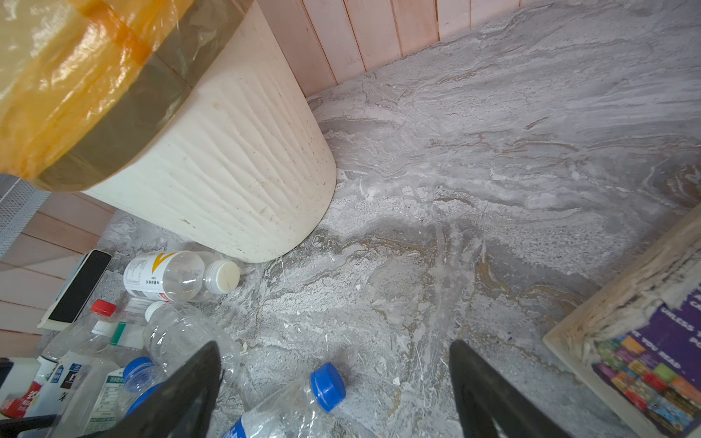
> Suppose a depth-based mist overlay is applied to the picture. Which of the white-capped bottle at column 181, row 276 or the blue cap at column 327, row 382 would be hidden more by the mist?
the white-capped bottle
> If someone said the blue cap at column 327, row 382 is nearer the camera than the white-capped bottle at column 181, row 276, would they be wrong or right?
right
> Sweeping the blue cap at column 327, row 382 away from the white-capped bottle at column 181, row 276 means moving it which way in the image, left or right?
right
> A curtain drawn across the picture starting from the right side would cover which first, the white-capped bottle at column 181, row 276 or the blue cap at column 327, row 382?
the blue cap
> If this picture were rotated 90 degrees clockwise, which of the white-capped bottle at column 181, row 276 or the blue cap at column 327, row 382 would be further left?
the blue cap
